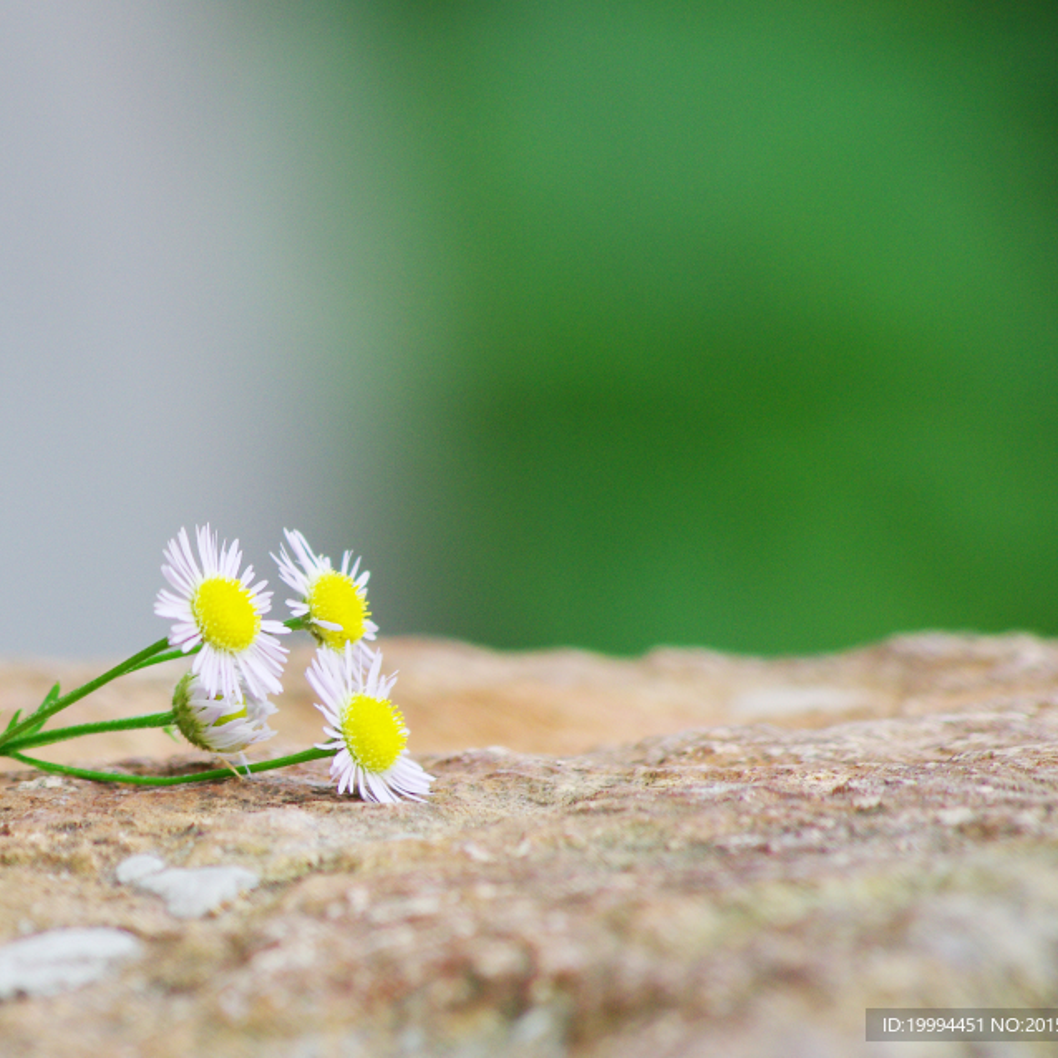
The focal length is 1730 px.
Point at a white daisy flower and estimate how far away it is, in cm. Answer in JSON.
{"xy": [221, 617], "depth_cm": 15.5}
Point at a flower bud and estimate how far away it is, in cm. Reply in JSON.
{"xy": [219, 718], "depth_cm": 15.6}
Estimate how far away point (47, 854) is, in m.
0.14
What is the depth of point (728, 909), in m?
0.12
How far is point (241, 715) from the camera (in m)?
0.16
